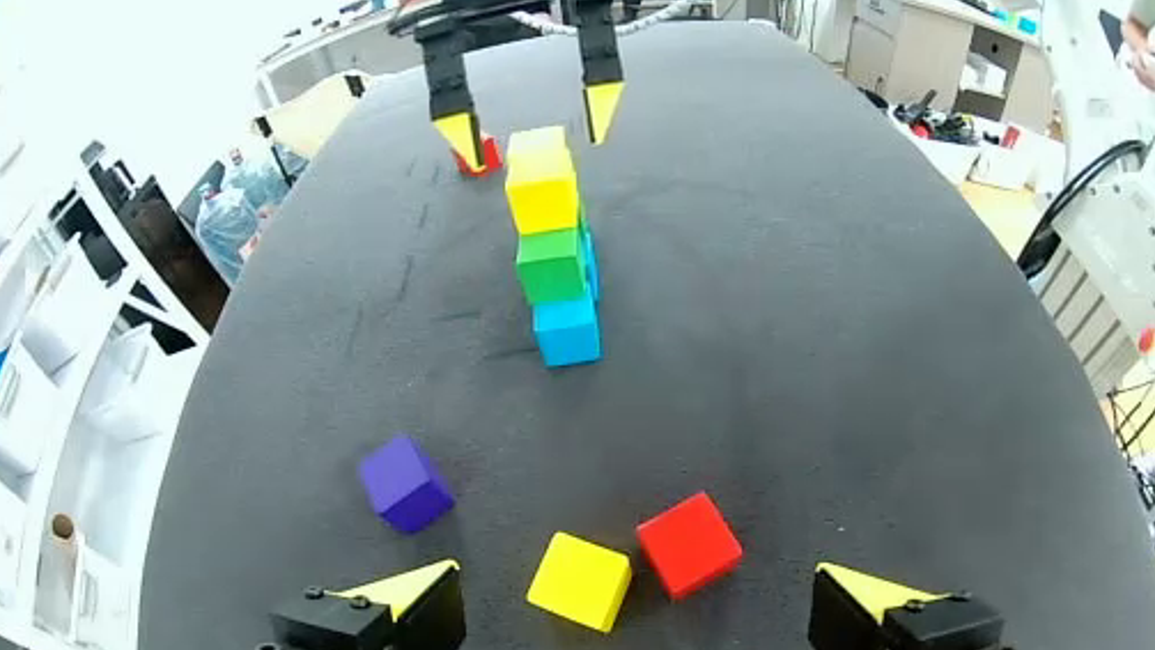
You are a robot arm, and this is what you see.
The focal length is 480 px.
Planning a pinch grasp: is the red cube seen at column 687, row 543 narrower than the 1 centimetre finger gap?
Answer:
No
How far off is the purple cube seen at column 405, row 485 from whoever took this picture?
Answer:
Roughly 19.6 centimetres from the viewpoint.
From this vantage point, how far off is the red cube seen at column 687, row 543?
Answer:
Roughly 17.8 centimetres.
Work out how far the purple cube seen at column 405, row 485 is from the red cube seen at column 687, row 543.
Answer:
Approximately 12.5 centimetres.
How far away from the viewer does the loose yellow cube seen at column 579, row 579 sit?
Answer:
It's about 17.2 centimetres away.
